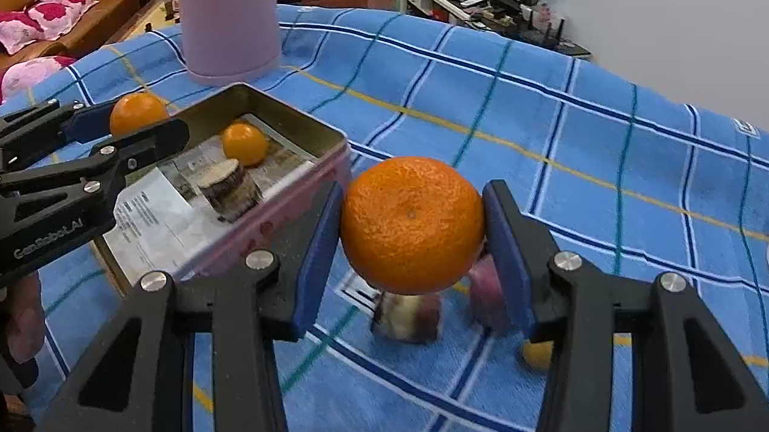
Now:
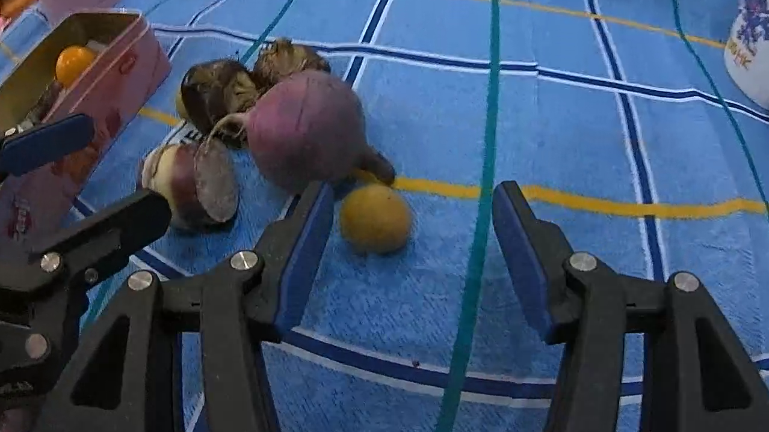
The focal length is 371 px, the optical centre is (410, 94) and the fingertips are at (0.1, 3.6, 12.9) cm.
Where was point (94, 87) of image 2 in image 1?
[297, 193]
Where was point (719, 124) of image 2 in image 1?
[751, 304]
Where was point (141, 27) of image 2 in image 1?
[344, 149]
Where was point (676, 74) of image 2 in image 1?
[732, 264]
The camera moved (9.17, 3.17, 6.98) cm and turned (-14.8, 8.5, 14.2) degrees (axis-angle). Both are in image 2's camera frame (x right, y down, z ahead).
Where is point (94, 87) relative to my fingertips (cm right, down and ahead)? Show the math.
Match in image 1: (297, 193)
Lens distortion: too large to triangulate
Estimated depth ≈ 16.0 cm
Right of the camera ≈ -18.8 cm
Down from the camera ≈ -0.4 cm
From the fingertips = (right, down, depth) − fingertips = (-18.8, -0.4, 16.0) − (0.1, 3.6, 12.9) = (-18.9, -4.0, 3.1) cm
If I closed now, would that point be between the fingertips? no
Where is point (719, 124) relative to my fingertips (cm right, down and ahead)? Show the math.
Match in image 1: (751, 304)
Lens distortion: too large to triangulate
Estimated depth ≈ 15.5 cm
Right of the camera ≈ 17.5 cm
Down from the camera ≈ 1.7 cm
From the fingertips = (right, down, depth) − fingertips = (17.5, 1.7, 15.5) − (0.1, 3.6, 12.9) = (17.4, -1.9, 2.6) cm
If I closed now, would that point be between the fingertips? no
